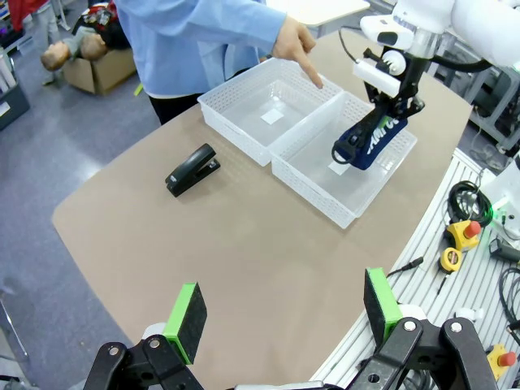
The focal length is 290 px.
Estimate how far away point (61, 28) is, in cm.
291.7
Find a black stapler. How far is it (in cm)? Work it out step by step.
Pixel: (201, 162)
Opposite edges: (169, 189), (215, 153)
Size in the image = √((215 - 169)² + (189 - 153)²) = 58 px
Physical size ≈ 11.6 cm
Depth = focal length · physical size / size in the image = 290 · 11.6 / 58 = 58.0 cm
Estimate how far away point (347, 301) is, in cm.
49.1
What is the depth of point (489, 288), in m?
0.640
